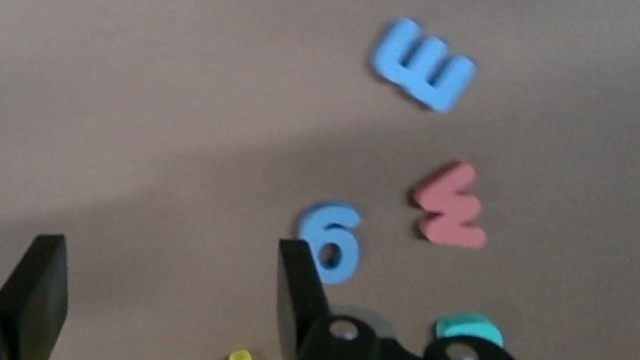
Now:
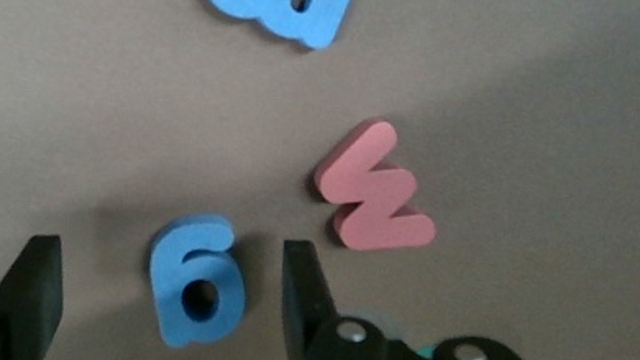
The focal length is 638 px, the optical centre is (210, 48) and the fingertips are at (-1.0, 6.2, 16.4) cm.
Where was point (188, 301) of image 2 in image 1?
[322, 255]
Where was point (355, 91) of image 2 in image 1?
[453, 141]
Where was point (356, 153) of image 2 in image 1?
[445, 180]
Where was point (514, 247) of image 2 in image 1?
[532, 261]
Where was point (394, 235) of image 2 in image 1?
[459, 238]
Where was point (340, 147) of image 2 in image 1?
[435, 174]
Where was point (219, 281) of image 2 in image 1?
[343, 246]
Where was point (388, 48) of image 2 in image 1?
[479, 118]
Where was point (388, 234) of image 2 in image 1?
[455, 236]
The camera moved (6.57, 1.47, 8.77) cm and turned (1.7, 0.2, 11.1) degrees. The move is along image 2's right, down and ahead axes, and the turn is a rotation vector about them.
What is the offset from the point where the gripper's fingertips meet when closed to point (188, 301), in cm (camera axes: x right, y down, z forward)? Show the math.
Match in image 1: (322, 255)
Lens distortion: small
Corrected for the turn = (322, 255) rotated by (-1.7, -0.2, -11.1) degrees = (361, 250)
Shift in x = 361 - 188 = 173 px
Pixels from centre = 361 - 210 = 151 px
Depth = (focal length · move right - pixels from centre · move ahead) / shift = (638 · 6.57 - 151 · 8.77) / 173 = (4191.66 - 1324.27) / 173 = 2867.39 / 173 = 16.6 cm
Right of the camera = (x - centre x) · depth / focal length = (188 - 210) · 16.6 / 638 = -0.6 cm
Down from the camera = (y - centre y) · depth / focal length = (301 - 48) · 16.6 / 638 = 6.6 cm
Offset = (right, down, depth) - fingertips = (-0.6, 6.6, 16.6) - (-1.0, 6.2, 16.4) = (0.4, 0.4, 0.2) cm
Between the fingers? yes
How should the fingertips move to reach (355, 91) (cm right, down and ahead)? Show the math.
Match in image 1: (453, 141)
Lens distortion: small
Corrected for the turn = (453, 141) rotated by (-1.7, -0.2, -11.1) degrees = (467, 112)
Shift in x = 467 - 355 = 112 px
Pixels from centre = 467 - 210 = 257 px
Depth = (focal length · move right - pixels from centre · move ahead) / shift = (638 · 6.57 - 257 · 8.77) / 112 = (4191.66 - 2253.89) / 112 = 1937.77 / 112 = 17.3 cm
Right of the camera = (x - centre x) · depth / focal length = (355 - 210) · 17.3 / 638 = 3.9 cm
Down from the camera = (y - centre y) · depth / focal length = (91 - 48) · 17.3 / 638 = 1.2 cm
Offset = (right, down, depth) - fingertips = (3.9, 1.2, 17.3) - (-1.0, 6.2, 16.4) = (4.9, -5.0, 0.9) cm
Between the fingers? no
